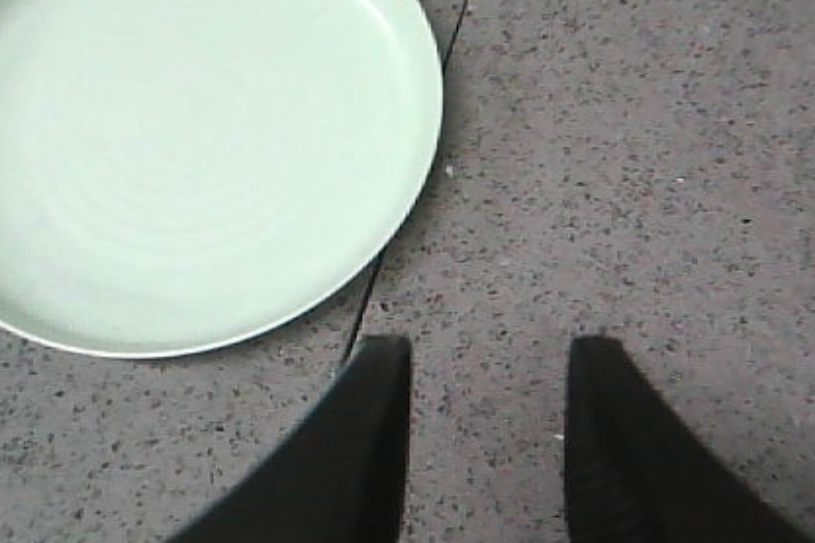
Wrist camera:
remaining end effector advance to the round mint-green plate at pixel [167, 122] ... 9.5 inches
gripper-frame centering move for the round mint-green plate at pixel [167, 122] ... left 4.7 inches and down 1.7 inches
